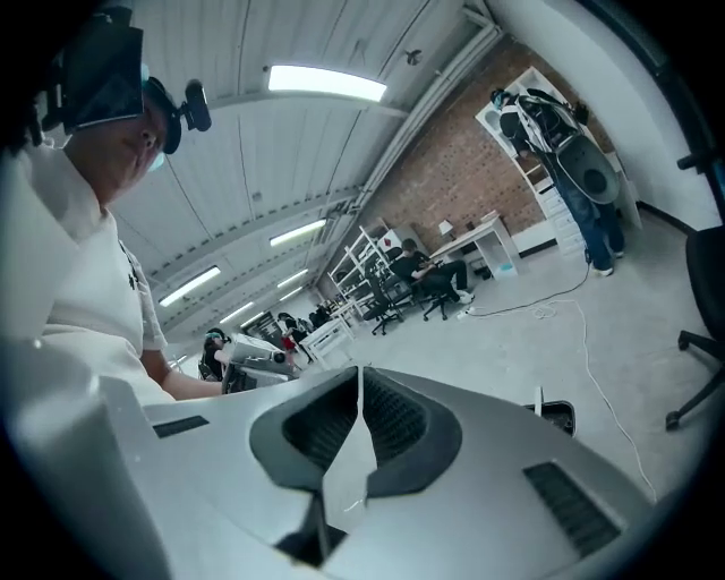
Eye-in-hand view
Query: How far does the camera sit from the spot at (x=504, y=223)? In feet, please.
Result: About 6.3 feet.
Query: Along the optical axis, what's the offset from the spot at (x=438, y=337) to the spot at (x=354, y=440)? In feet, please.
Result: About -2.2 feet.
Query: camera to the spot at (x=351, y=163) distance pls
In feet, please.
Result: About 8.6 feet.
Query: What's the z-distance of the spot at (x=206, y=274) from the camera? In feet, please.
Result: About 6.9 feet.
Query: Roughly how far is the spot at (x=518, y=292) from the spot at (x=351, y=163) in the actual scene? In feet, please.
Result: About 10.1 feet.
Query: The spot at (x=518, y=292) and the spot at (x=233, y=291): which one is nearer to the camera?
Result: The spot at (x=518, y=292).
